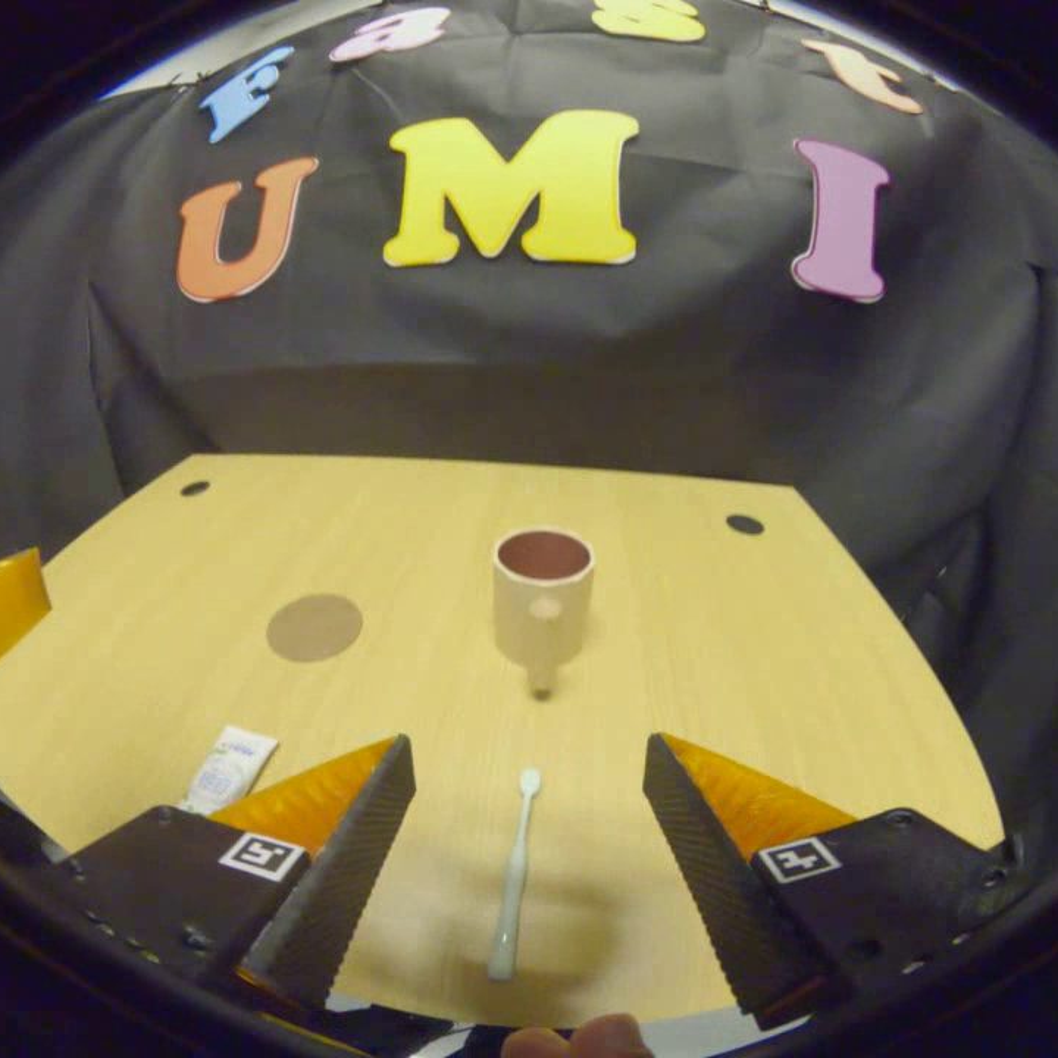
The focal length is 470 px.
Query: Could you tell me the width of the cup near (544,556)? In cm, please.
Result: About 6.7 cm across.
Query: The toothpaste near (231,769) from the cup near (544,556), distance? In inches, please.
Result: Estimated: 12.1 in.
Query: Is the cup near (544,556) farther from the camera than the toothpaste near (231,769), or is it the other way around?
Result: the cup
